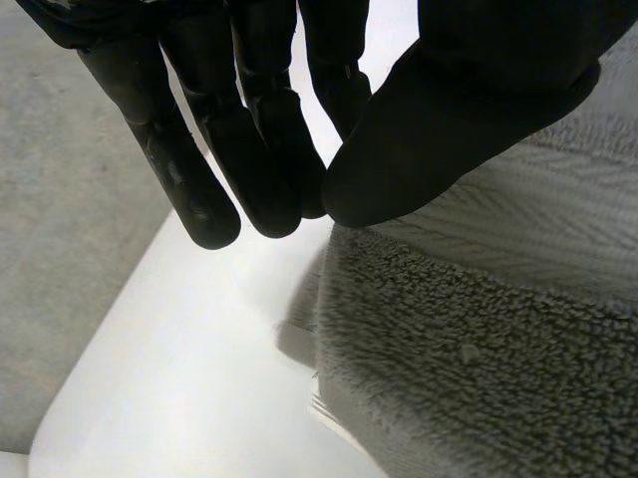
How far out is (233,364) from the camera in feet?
0.921

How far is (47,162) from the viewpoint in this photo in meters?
0.461

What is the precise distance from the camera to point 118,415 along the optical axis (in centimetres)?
36.5

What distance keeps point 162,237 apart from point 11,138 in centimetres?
19.6

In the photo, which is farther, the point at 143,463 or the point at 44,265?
the point at 44,265

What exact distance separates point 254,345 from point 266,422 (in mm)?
58

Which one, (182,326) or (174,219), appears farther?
(174,219)

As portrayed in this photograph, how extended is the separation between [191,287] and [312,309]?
184 mm

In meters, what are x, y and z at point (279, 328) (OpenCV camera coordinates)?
(-0.027, 0.058, 0.265)

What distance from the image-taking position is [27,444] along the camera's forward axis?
492 mm

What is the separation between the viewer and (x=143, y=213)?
53.4 centimetres

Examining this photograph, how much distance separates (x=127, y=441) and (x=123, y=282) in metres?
0.254

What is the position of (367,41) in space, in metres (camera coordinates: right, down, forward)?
(0.048, -0.204, 0.393)

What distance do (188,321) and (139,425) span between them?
95 mm

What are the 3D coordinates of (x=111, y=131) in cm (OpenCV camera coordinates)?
(-26.6, -14.1, 49.6)

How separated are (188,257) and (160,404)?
159mm

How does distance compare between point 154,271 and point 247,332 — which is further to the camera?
point 154,271

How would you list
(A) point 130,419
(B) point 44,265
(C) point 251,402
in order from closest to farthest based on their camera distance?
(C) point 251,402
(A) point 130,419
(B) point 44,265

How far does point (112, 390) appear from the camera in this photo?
1.310 feet

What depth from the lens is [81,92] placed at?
46.9cm

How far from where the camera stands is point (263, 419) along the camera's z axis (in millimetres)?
234

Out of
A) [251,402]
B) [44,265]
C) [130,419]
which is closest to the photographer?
[251,402]

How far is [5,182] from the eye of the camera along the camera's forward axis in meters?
0.441
